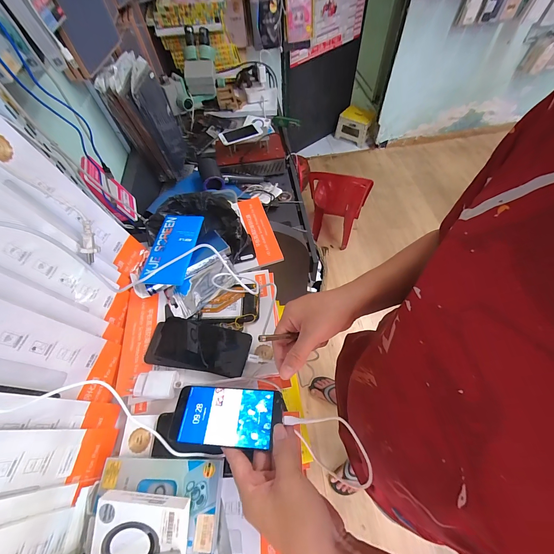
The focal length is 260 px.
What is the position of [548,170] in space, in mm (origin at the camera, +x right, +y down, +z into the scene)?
(203, -80, 198)

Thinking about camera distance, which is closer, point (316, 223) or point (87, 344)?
point (87, 344)

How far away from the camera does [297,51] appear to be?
1650mm

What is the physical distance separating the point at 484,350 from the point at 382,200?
2.023 metres

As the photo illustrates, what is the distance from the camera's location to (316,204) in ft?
5.062

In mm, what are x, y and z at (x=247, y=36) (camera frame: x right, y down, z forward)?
(-185, -1512, 1659)

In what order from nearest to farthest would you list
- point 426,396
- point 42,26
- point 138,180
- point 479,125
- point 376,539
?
point 426,396 → point 42,26 → point 138,180 → point 376,539 → point 479,125

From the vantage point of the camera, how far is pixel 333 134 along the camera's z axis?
2.386 m

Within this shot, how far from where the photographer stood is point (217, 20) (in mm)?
1169

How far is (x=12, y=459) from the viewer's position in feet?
0.966

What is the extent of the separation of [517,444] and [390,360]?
15.1 cm

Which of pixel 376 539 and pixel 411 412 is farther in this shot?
pixel 376 539

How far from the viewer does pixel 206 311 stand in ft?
1.569

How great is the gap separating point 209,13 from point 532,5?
1793 mm

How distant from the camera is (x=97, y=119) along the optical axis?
30.29 inches

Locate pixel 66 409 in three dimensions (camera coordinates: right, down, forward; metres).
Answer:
(-0.290, 0.182, 0.365)

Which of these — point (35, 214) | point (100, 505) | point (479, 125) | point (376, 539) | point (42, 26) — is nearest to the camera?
point (100, 505)

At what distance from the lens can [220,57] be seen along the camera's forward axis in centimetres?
123.2

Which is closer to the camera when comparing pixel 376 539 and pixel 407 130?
pixel 376 539

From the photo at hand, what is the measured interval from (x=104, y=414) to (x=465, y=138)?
8.887ft

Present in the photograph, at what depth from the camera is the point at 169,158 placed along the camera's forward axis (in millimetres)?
901

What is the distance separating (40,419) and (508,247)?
21.10 inches

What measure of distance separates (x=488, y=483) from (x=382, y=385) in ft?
0.488
